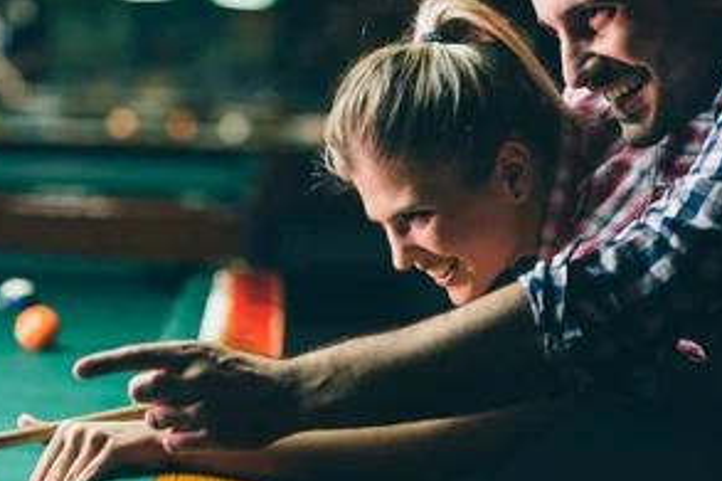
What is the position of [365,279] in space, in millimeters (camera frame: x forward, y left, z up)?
(8799, -27, -233)

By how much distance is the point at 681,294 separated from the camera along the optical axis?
54.6 inches

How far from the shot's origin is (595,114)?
2357mm

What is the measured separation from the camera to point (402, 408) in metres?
1.49

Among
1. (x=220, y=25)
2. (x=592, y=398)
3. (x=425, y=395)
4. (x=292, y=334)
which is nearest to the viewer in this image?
(x=425, y=395)

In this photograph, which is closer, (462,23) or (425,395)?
(425,395)

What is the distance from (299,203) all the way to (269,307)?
23.1ft

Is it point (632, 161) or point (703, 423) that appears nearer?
point (632, 161)

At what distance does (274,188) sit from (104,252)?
3.35 m

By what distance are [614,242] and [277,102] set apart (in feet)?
37.8

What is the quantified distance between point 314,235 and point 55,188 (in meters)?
4.57

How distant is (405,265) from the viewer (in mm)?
2401

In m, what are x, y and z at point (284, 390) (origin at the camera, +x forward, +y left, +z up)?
(1.53, 0.08, -0.16)

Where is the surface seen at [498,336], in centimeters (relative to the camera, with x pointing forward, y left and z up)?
(146, -13, -9)

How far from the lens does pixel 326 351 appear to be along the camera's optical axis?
1553 millimetres

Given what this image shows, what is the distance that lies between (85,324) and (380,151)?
908 millimetres

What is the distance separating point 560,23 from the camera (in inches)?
66.7

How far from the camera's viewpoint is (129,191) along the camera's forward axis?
611 centimetres

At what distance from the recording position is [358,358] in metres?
1.51

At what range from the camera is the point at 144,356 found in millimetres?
1526

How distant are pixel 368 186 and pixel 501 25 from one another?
363mm

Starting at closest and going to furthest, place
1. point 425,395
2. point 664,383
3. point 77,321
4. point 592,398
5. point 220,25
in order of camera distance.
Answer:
point 425,395 → point 592,398 → point 77,321 → point 664,383 → point 220,25

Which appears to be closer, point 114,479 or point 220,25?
point 114,479
